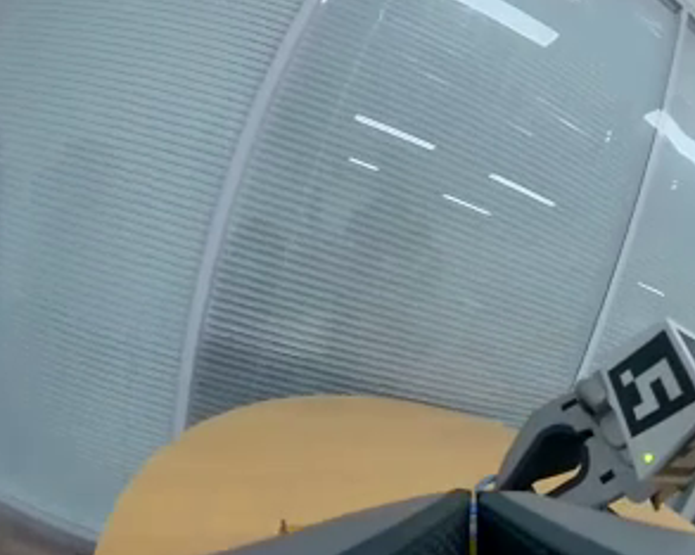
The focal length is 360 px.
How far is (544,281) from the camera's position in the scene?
2.958ft

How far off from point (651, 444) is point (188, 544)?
16.66 inches

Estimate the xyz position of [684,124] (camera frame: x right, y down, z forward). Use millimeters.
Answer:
(1117, -597, 858)

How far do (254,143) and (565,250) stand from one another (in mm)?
866

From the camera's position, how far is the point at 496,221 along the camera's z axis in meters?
0.89

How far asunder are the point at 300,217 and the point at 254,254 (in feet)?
0.46

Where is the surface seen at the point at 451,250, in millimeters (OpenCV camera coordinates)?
(262, -74, 894)

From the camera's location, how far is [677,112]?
855 millimetres

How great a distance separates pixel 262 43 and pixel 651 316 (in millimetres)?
1411

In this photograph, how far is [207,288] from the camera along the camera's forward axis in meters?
0.87

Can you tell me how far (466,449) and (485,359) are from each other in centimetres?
32.2

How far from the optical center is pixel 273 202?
34.68 inches

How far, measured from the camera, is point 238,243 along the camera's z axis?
34.93 inches

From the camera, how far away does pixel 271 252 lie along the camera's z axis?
2.921ft

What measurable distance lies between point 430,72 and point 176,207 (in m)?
0.70

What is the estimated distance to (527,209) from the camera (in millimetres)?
885

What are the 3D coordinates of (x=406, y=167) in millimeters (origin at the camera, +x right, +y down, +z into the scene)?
(137, -276, 877)

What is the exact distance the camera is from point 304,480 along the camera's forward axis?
1.548ft
